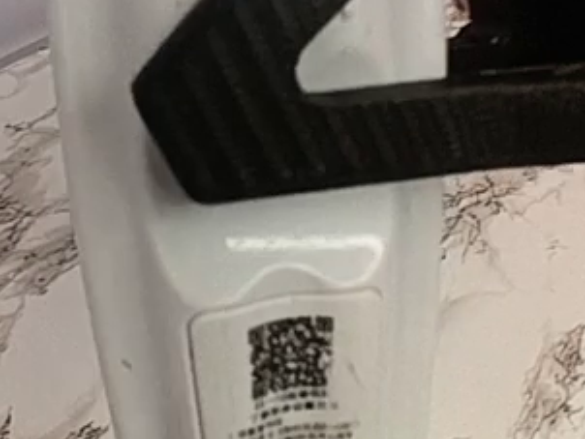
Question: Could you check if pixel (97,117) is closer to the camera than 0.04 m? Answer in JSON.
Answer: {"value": false}

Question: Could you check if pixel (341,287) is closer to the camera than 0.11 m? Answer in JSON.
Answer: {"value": true}

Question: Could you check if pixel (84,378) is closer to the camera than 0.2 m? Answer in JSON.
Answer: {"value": false}

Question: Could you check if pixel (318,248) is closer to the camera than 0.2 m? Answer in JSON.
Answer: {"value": true}

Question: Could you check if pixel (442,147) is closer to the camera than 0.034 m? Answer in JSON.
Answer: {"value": false}

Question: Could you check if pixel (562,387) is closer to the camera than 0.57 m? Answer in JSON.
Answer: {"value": true}

